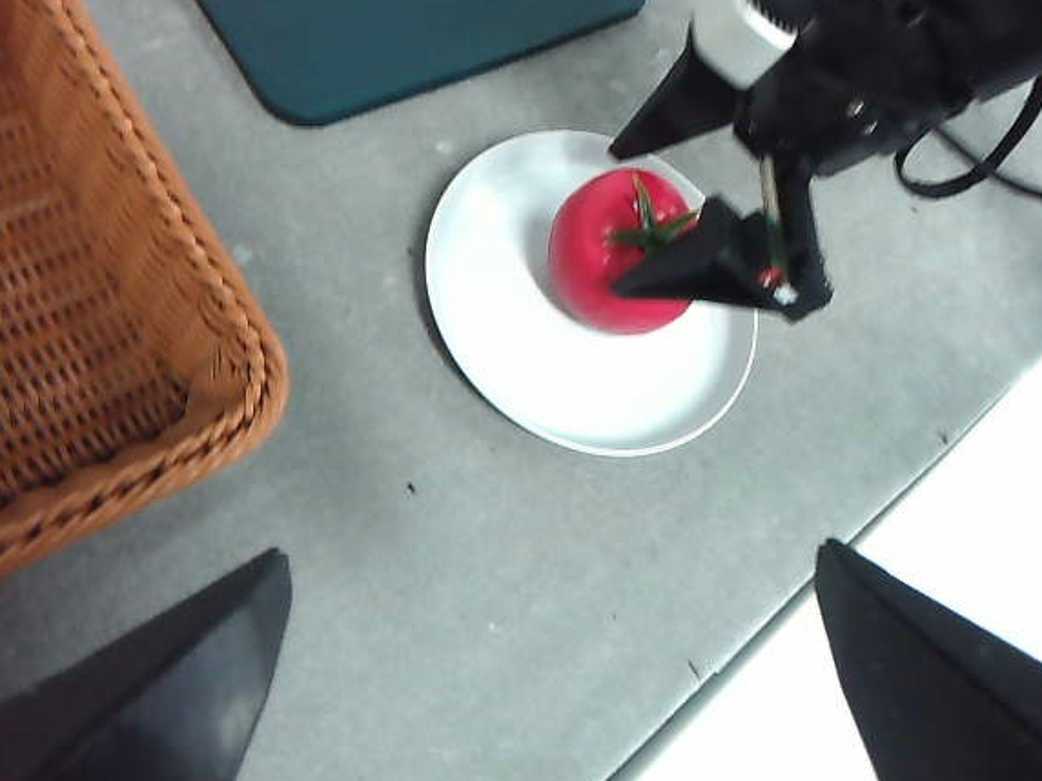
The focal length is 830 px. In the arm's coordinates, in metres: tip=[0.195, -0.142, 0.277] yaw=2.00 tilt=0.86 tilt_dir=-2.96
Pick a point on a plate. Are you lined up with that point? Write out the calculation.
Plate: pixel (602, 394)
Going straight down, the gripper lands at: (386, 710)
Offset right in the image ≈ 0.097 m
Offset up in the image ≈ 0.154 m
Image right, in the arm's axes = (cos(yaw), sin(yaw)) = (cos(2.00), sin(2.00)) = (-0.416, 0.909)
Image up, in the arm's axes = (-sin(yaw), cos(yaw)) = (-0.909, -0.416)
Move = offset right × image right + offset up × image up = 0.097 × (-0.416, 0.909) + 0.154 × (-0.909, -0.416) = (-0.180, 0.024) m
Goal = tip + move = (0.195, -0.142) + (-0.180, 0.024) = (0.015, -0.118) m
Distance to move = √((-0.180)² + 0.024²) = 0.182 m
Lined up (within 0.02 m)? 0.182 ≥ 0.02, so no
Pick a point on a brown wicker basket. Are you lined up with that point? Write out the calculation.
Brown wicker basket: pixel (124, 372)
Going straight down, the gripper lands at: (386, 710)
Offset right in the image ≈ -0.122 m
Offset up in the image ≈ 0.130 m
Image right, in the arm's axes = (cos(yaw), sin(yaw)) = (cos(2.00), sin(2.00)) = (-0.416, 0.909)
Image up, in the arm's axes = (-sin(yaw), cos(yaw)) = (-0.909, -0.416)
Move = offset right × image right + offset up × image up = -0.122 × (-0.416, 0.909) + 0.130 × (-0.909, -0.416) = (-0.067, -0.165) m
Goal = tip + move = (0.195, -0.142) + (-0.067, -0.165) = (0.128, -0.307) m
Distance to move = √((-0.067)² + (-0.165)²) = 0.178 m
Lined up (within 0.02 m)? 0.178 ≥ 0.02, so no
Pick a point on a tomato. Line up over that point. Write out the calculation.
Tomato: pixel (602, 239)
Going straight down, the gripper lands at: (386, 710)
Offset right in the image ≈ 0.080 m
Offset up in the image ≈ 0.210 m
Image right, in the arm's axes = (cos(yaw), sin(yaw)) = (cos(2.00), sin(2.00)) = (-0.416, 0.909)
Image up, in the arm's axes = (-sin(yaw), cos(yaw)) = (-0.909, -0.416)
Move = offset right × image right + offset up × image up = 0.080 × (-0.416, 0.909) + 0.210 × (-0.909, -0.416) = (-0.224, -0.015) m
Goal = tip + move = (0.195, -0.142) + (-0.224, -0.015) = (-0.029, -0.157) m
Distance to move = √((-0.224)² + (-0.015)²) = 0.225 m
Lined up before moving (within 0.02 m)? 0.225 ≥ 0.02, so no
